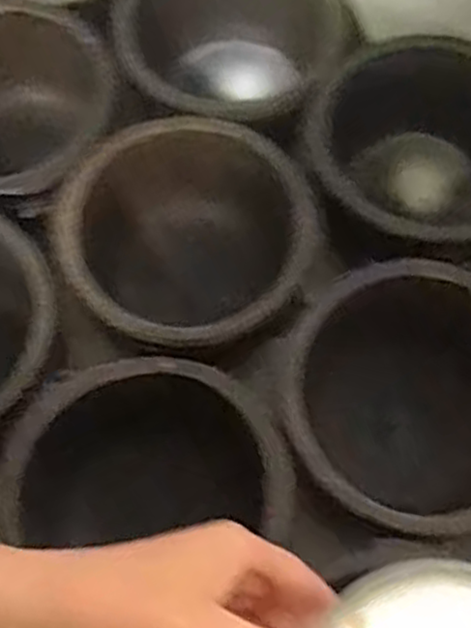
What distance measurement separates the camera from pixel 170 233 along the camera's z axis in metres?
0.502

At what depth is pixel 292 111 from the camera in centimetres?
47.3

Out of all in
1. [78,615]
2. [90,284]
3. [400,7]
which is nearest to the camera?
[78,615]

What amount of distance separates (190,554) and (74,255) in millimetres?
195

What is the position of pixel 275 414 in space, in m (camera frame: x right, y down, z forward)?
(0.020, 0.051, 0.392)

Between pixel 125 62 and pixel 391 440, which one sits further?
pixel 125 62

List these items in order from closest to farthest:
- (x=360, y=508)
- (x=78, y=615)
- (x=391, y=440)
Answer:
(x=78, y=615), (x=360, y=508), (x=391, y=440)

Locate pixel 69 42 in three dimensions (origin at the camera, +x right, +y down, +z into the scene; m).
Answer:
(-0.111, -0.182, 0.520)

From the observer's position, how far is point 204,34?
0.560m

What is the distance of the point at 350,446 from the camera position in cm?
47.2

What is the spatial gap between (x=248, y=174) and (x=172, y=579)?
0.282 metres

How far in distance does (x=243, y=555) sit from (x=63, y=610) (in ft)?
0.231

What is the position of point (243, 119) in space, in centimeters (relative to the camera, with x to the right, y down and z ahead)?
(0.5, -11.9, 47.4)

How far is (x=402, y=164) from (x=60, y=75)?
24.3cm

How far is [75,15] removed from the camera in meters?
0.514

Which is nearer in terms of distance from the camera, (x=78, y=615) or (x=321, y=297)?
(x=78, y=615)

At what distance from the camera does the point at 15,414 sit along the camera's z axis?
1.314 feet

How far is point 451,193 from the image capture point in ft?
1.728

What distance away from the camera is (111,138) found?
1.523 feet

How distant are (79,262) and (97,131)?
0.091 m

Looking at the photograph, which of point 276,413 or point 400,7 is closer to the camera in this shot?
point 276,413

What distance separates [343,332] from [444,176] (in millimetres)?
140

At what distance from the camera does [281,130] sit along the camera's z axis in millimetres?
478
